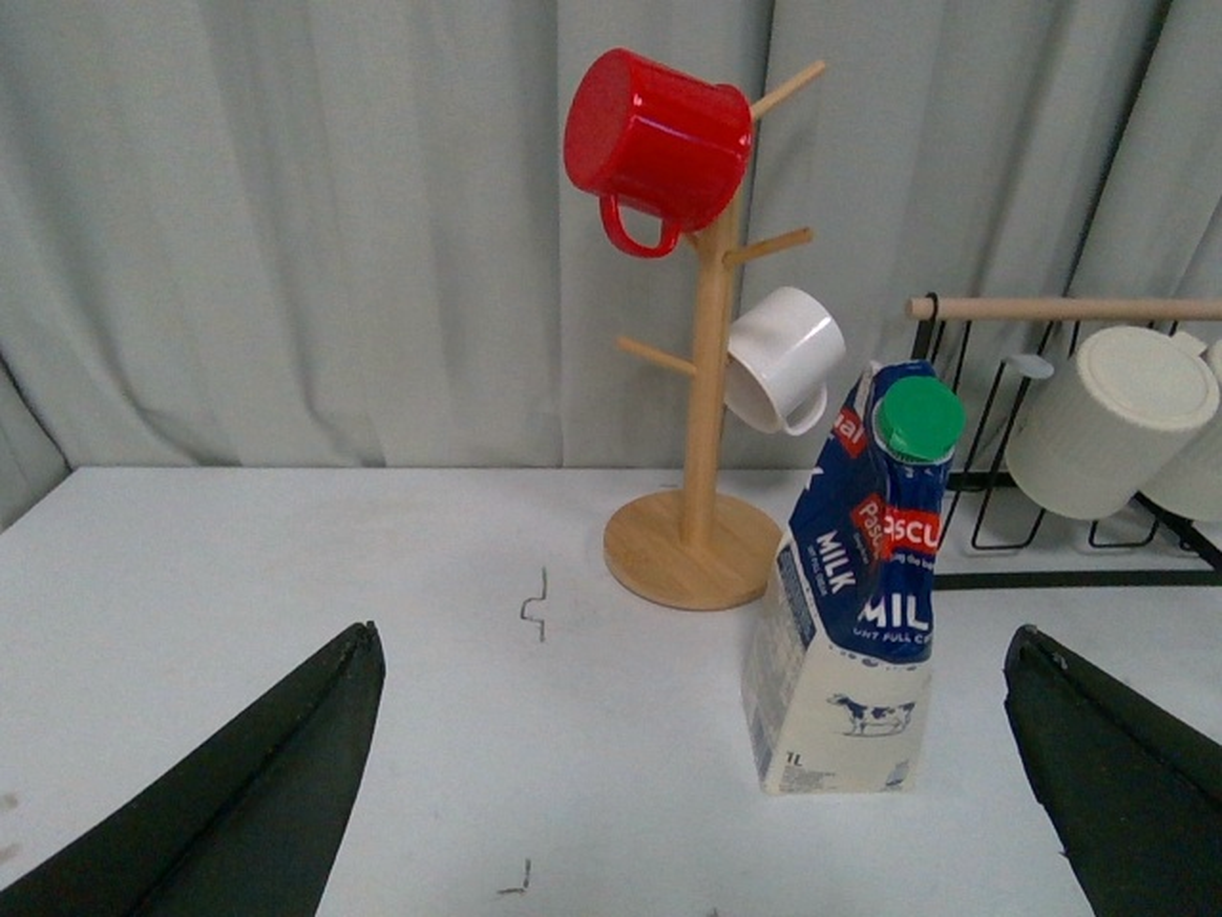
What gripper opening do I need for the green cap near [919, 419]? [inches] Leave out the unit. 1.1
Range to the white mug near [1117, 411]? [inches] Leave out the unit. 15.8
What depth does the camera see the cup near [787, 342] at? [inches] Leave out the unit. 17.6
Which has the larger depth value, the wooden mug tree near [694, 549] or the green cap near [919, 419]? wooden mug tree
